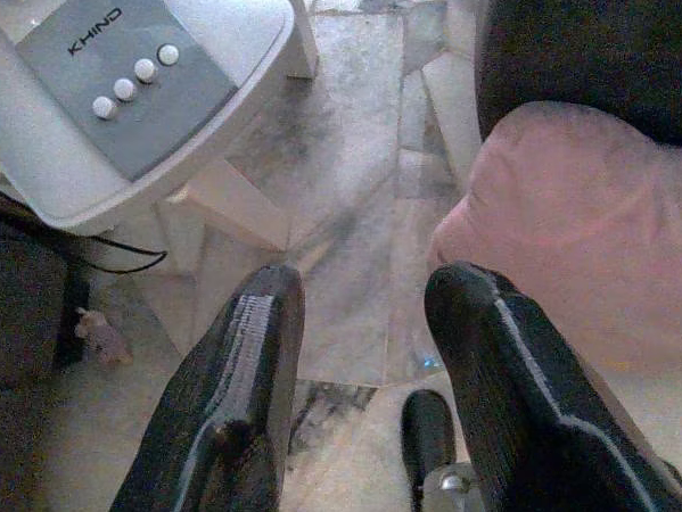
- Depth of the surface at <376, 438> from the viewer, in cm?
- It's about 63.4cm away.
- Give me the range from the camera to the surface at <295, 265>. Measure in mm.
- Around 694mm.
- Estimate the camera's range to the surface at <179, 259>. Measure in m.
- About 0.744m.
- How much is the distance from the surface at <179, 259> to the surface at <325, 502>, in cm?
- Looks like 42.6cm.
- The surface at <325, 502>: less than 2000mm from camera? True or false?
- true
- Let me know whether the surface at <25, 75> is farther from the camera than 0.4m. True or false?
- false
